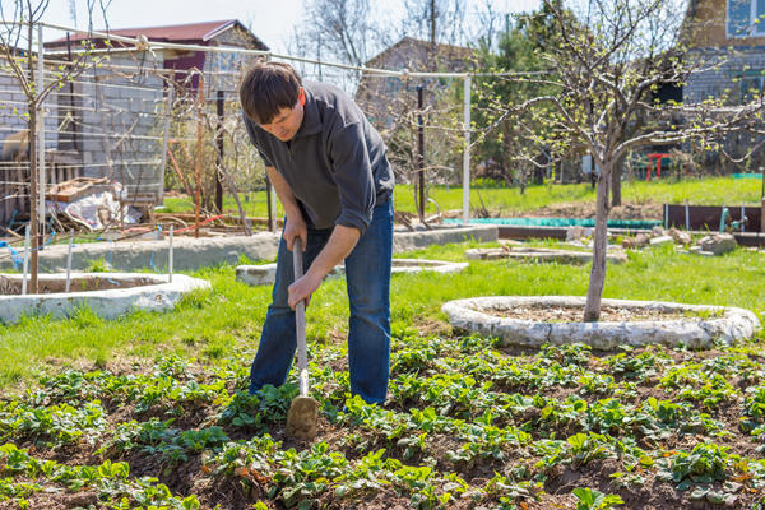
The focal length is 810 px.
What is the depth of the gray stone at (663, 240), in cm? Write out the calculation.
Edge pixels: (649, 243), (673, 239)
True size ≈ 31.1 cm
Apparent size = sqrt((673 - 649)^2 + (243 - 239)^2) = 24 px
Depth = focal length * true size / apparent size = 810 * 31.1 / 24 = 1049.6 cm
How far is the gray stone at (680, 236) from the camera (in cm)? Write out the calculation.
Edge pixels: (668, 233), (692, 240)
True size ≈ 31.3 cm
Apparent size = sqrt((692 - 668)^2 + (240 - 233)^2) = 25 px
Depth = focal length * true size / apparent size = 810 * 31.3 / 25 = 1014.1 cm
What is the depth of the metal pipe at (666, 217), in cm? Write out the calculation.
Edge pixels: (666, 204), (665, 228)
True size ≈ 36.4 cm
Apparent size = sqrt((666 - 665)^2 + (228 - 204)^2) = 24 px
Depth = focal length * true size / apparent size = 810 * 36.4 / 24 = 1228.5 cm
